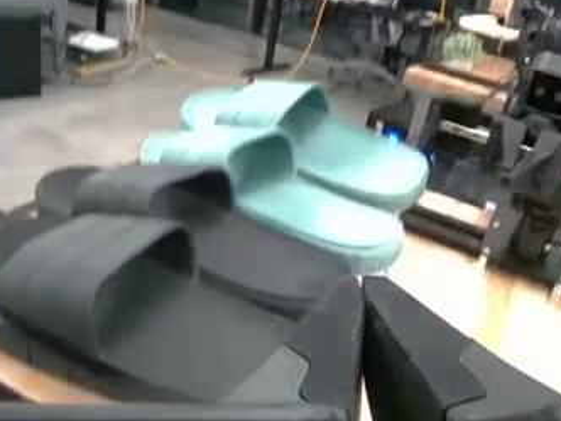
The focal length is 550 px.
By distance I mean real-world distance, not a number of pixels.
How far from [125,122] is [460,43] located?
2.06 metres

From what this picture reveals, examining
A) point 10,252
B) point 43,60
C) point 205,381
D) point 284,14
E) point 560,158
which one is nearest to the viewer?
point 205,381

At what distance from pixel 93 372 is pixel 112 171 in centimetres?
15.2

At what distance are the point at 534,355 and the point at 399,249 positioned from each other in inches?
11.99

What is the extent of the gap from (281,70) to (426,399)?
5.13 meters

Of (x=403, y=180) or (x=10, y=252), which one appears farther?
(x=403, y=180)

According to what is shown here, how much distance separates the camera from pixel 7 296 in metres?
0.31

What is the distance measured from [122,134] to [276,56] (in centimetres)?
241.3

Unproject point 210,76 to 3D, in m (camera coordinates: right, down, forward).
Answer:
(-0.593, -1.144, 4.724)

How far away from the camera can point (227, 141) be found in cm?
46.2

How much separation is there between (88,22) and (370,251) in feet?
16.48

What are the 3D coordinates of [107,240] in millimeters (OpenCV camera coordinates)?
(-94, 16, 304)

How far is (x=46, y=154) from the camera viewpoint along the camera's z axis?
9.267 ft

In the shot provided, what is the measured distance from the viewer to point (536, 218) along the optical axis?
74.7 cm

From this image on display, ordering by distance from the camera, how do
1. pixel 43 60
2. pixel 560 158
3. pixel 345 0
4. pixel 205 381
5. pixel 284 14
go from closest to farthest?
pixel 205 381 → pixel 560 158 → pixel 43 60 → pixel 345 0 → pixel 284 14

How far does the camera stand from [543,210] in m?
0.73

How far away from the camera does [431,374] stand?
0.06 meters

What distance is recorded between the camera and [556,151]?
470 millimetres

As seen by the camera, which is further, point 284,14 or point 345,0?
point 284,14

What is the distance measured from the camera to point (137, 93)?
155.37 inches

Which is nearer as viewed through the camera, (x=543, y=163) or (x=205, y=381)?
(x=205, y=381)

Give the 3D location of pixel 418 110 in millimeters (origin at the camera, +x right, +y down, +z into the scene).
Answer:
(549, -396, 2142)

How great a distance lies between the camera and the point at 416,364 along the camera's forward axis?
6.7cm
